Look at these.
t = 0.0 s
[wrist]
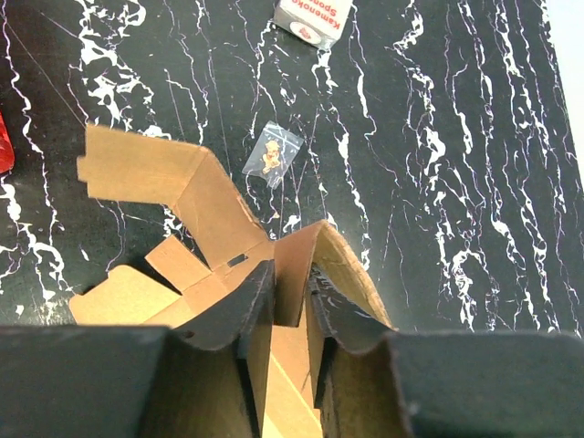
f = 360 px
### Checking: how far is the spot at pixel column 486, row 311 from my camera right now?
43 centimetres

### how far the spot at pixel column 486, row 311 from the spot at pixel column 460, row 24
37 centimetres

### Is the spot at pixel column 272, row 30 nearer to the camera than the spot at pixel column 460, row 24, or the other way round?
The spot at pixel column 272, row 30

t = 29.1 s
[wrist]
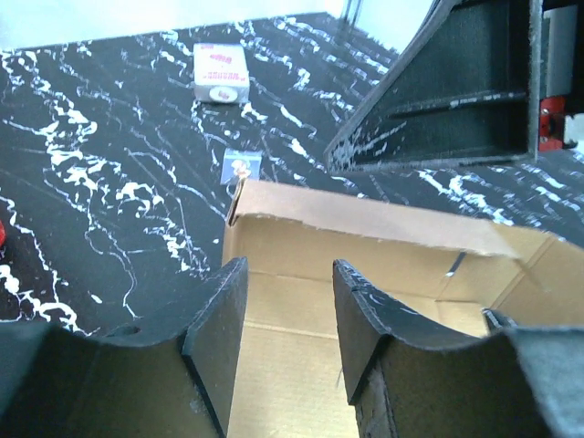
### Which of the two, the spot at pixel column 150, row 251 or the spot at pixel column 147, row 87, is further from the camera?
The spot at pixel column 147, row 87

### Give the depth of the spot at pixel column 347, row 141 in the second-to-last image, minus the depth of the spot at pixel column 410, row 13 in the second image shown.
-32 centimetres

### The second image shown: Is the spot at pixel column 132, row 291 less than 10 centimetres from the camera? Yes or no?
No

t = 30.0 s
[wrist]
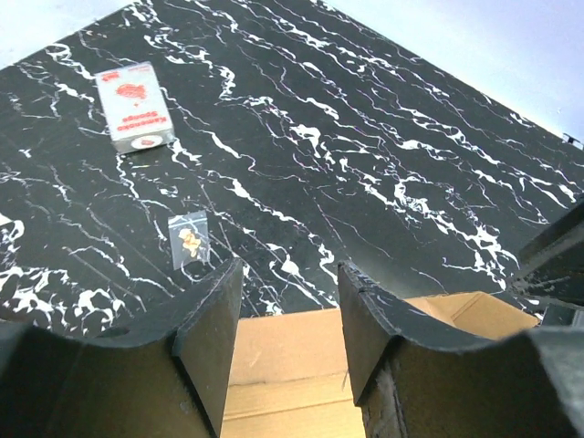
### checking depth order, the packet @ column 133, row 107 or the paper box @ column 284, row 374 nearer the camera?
The paper box

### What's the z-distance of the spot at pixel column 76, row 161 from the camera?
40 centimetres

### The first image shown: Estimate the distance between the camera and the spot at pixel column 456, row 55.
45 centimetres

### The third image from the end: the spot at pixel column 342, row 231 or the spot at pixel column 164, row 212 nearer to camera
The spot at pixel column 164, row 212

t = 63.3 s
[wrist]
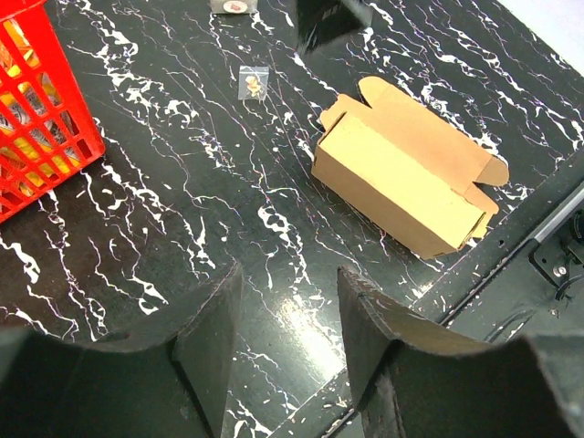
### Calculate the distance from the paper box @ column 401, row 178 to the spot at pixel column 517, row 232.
24 centimetres

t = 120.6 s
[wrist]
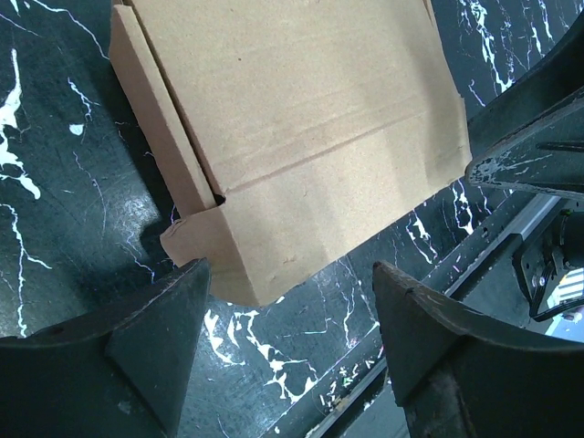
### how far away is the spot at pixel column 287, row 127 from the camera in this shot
16 centimetres

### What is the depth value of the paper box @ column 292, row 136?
16 centimetres

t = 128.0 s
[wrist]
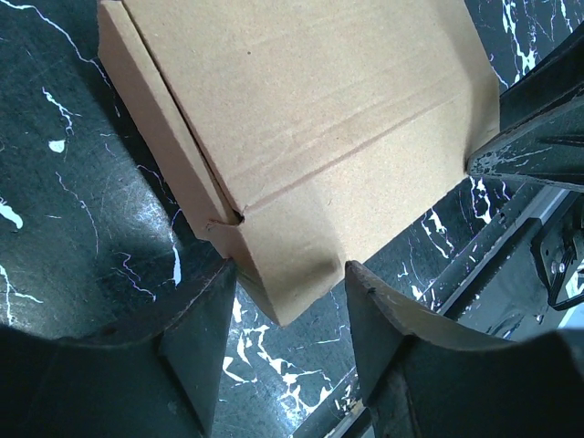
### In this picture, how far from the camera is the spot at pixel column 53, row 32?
14 centimetres

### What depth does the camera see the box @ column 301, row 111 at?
14 centimetres

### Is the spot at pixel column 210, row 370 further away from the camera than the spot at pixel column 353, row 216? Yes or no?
No

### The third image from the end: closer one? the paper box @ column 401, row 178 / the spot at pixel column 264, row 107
The paper box @ column 401, row 178

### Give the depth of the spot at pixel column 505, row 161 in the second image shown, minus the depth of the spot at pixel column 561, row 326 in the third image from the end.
-29 centimetres

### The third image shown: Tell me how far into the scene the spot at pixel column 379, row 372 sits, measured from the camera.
8 centimetres

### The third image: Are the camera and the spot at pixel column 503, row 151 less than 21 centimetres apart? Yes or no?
No

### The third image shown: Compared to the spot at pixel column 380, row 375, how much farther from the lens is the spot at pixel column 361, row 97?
43 centimetres

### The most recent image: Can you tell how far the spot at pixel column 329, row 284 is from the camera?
15 centimetres

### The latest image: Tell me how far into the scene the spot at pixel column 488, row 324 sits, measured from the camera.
31 centimetres

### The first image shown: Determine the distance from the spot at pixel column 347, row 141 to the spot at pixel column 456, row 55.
21 centimetres

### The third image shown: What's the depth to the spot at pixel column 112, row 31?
51 centimetres

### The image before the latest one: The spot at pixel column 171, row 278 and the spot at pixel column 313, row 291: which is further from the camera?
The spot at pixel column 313, row 291

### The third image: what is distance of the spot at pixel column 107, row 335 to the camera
7 centimetres

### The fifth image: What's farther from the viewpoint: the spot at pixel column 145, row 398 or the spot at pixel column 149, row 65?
The spot at pixel column 149, row 65

